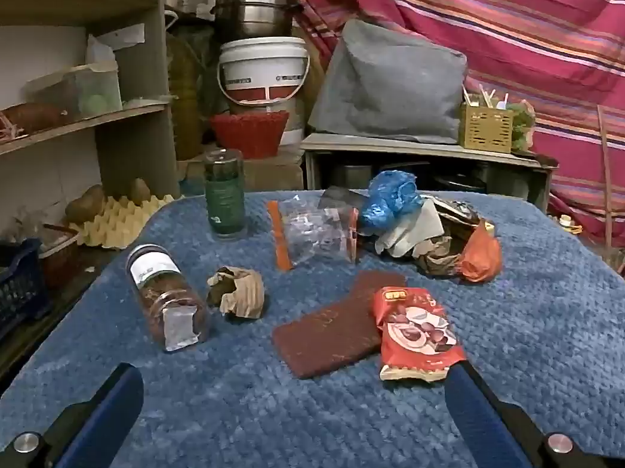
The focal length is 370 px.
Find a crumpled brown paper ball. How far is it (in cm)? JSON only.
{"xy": [240, 293], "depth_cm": 34.9}
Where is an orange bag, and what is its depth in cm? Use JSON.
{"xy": [480, 256], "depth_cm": 39.7}
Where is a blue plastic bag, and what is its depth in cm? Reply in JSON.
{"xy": [390, 197], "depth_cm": 42.5}
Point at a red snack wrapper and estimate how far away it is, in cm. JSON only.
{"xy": [418, 340], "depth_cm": 28.5}
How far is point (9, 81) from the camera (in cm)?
56.6
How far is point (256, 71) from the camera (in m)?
1.049
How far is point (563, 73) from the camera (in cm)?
101.3
